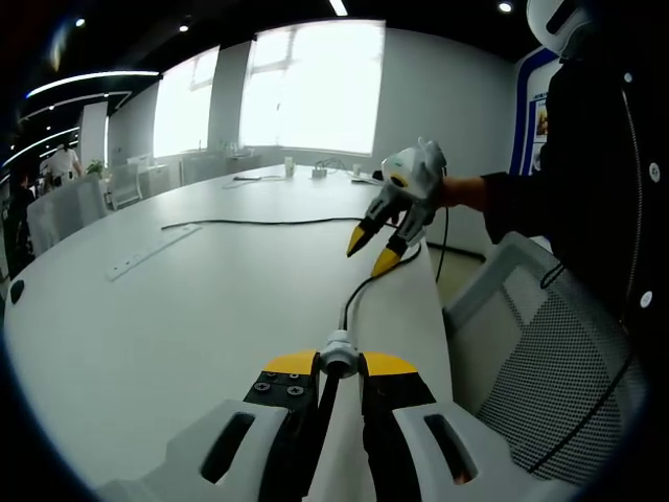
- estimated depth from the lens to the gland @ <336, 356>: 11.1 cm
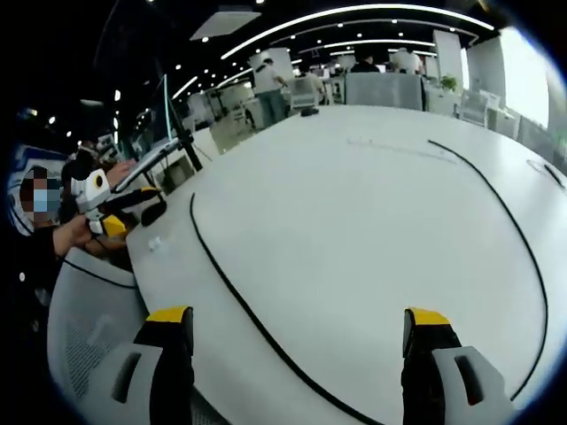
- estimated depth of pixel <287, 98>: 299.1 cm
